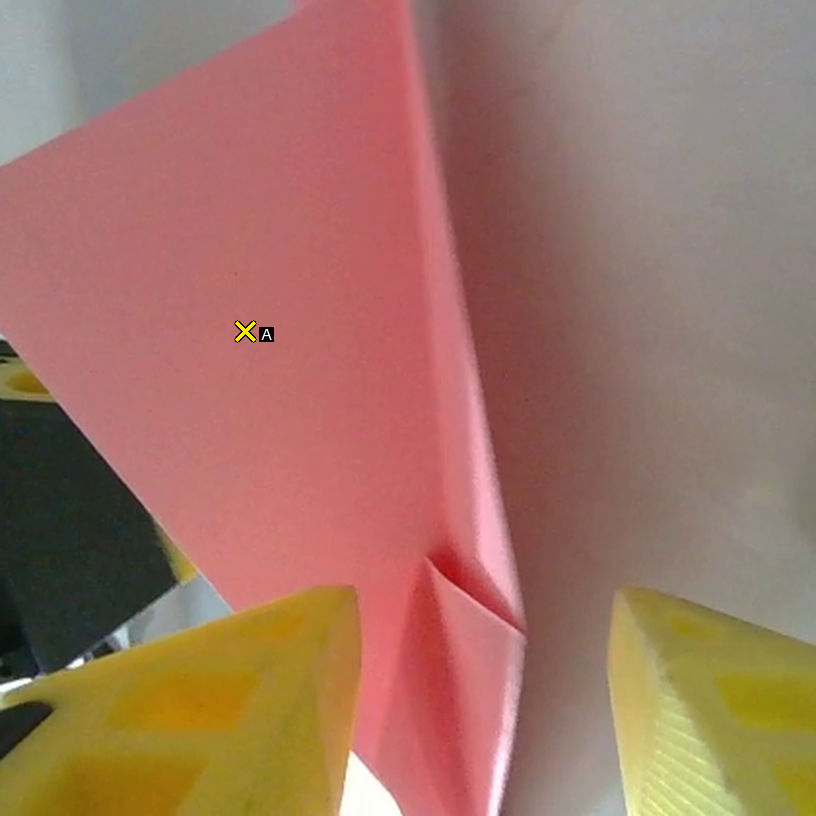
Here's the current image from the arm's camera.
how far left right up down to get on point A left: 3.9 cm, then up: 2.0 cm
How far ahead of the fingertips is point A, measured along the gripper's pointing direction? 4.2 cm
